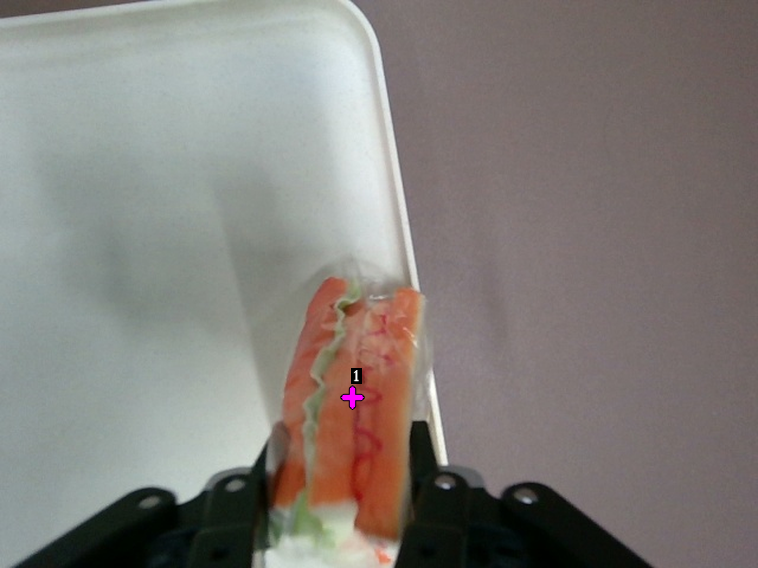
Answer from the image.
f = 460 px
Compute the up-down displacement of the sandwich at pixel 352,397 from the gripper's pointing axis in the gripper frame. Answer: 22 millimeters up
